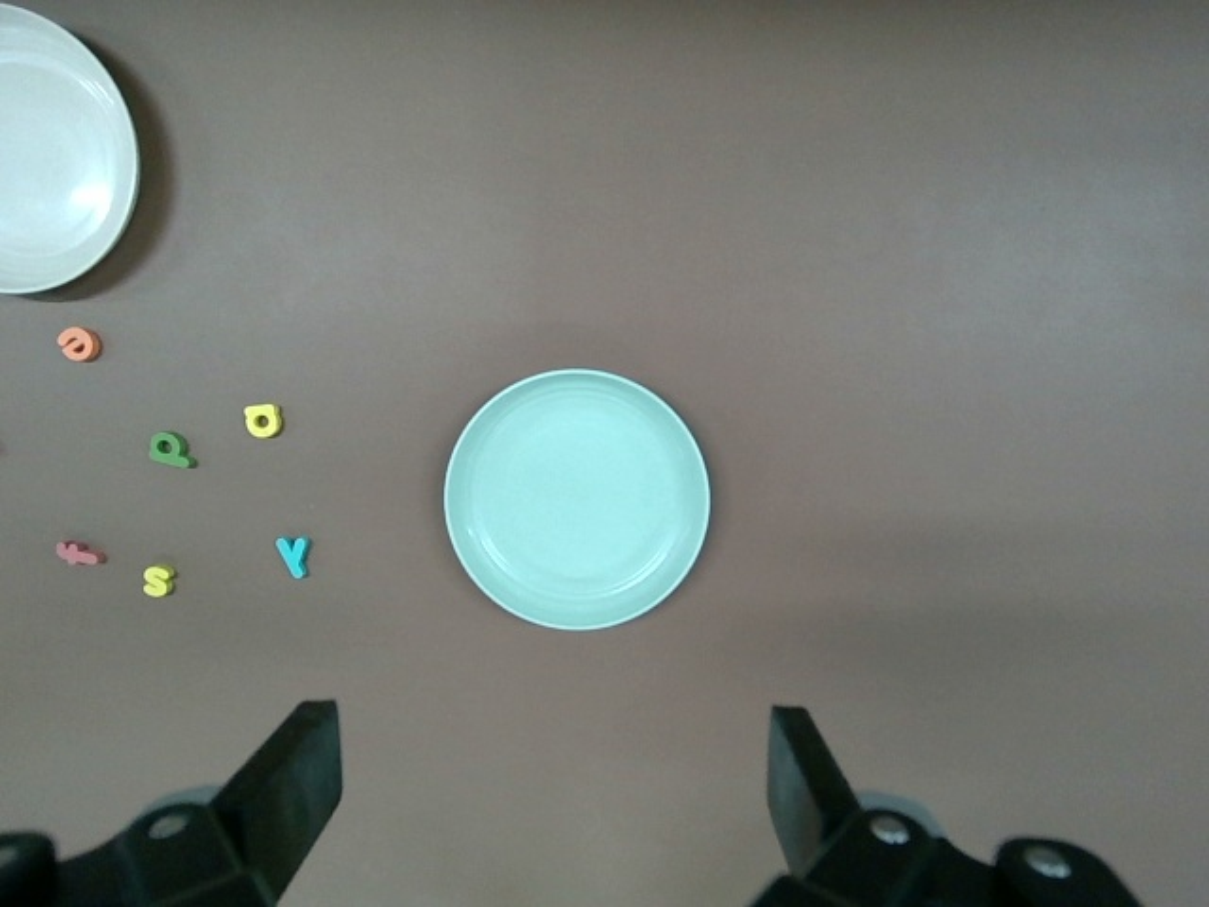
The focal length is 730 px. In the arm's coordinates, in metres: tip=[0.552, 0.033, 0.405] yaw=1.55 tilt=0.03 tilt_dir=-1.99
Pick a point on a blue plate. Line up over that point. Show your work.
Blue plate: pixel (577, 482)
Spot straight below the gripper: (605, 479)
Offset right in the picture ~ -0.022 m
Offset up in the picture ~ -0.002 m
Picture right, in the arm's axes = (cos(yaw), sin(yaw)) = (cos(1.55), sin(1.55)) = (0.021, 1.000)
Picture up, in the arm's axes = (-sin(yaw), cos(yaw)) = (-1.000, 0.021)
Move = offset right * picture right + offset up * picture up = -0.022 * (0.021, 1.000) + (-0.002) * (-1.000, 0.021) = (0.002, -0.022) m
Goal = tip + move = (0.552, 0.033) + (0.002, -0.022) = (0.554, 0.011) m
Length of the move = sqrt(0.002**2 + (-0.022)**2) = 0.022 m
Already lined up (within 0.02 m)? 0.022 >= 0.02, so no
